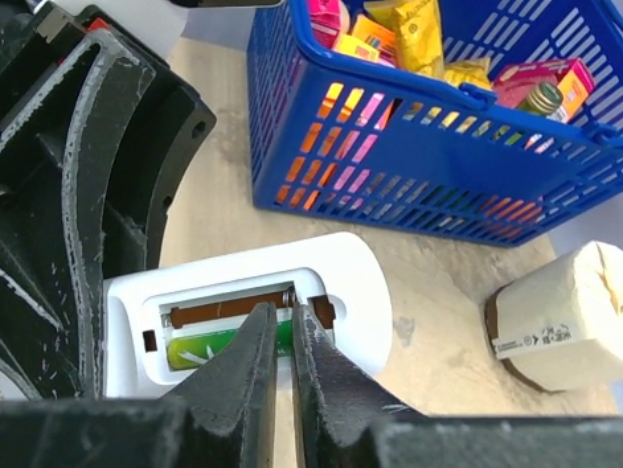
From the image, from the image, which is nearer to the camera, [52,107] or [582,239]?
[52,107]

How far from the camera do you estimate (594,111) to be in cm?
57.1

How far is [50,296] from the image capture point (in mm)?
157

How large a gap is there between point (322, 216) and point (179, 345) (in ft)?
1.209

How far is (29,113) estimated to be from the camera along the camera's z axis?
144 millimetres

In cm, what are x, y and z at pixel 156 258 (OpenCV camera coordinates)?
(-5.9, 0.9, 19.6)

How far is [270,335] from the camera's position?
12.7 cm

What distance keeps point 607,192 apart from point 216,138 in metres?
0.391

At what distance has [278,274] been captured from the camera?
155 mm

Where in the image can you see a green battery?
(201,349)

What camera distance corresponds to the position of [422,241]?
0.573 meters

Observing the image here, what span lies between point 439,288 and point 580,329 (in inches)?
5.56

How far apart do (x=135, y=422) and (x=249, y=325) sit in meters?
0.087

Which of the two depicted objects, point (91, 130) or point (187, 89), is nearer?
point (91, 130)

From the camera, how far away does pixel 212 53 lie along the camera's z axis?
1.992 feet

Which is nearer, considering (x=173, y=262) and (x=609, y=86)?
(x=173, y=262)

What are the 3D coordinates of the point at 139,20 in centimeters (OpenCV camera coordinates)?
(-5.7, -7.1, 17.2)

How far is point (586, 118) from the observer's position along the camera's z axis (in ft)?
1.894
